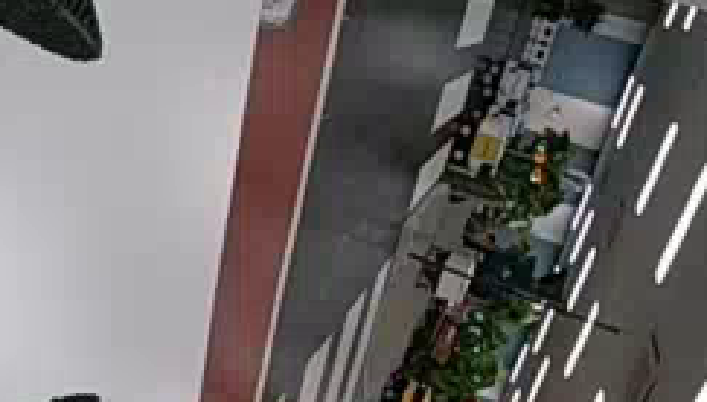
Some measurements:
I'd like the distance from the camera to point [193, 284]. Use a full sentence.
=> The camera is separated from point [193, 284] by 0.63 m.
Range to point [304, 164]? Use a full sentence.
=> The camera sees point [304, 164] at a depth of 3.45 m.
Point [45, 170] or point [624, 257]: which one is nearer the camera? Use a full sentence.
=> Measured from the camera, the closer of point [45, 170] and point [624, 257] is point [45, 170].
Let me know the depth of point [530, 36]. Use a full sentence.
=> The camera sees point [530, 36] at a depth of 9.01 m.
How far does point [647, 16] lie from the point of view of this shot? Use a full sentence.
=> From the viewpoint of this photo, point [647, 16] is 9.05 m away.
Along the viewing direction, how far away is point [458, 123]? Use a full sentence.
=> The range from the camera to point [458, 123] is 8.14 m.
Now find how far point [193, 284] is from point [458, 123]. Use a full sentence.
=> Between point [458, 123] and point [193, 284], the distance is 7.74 m.
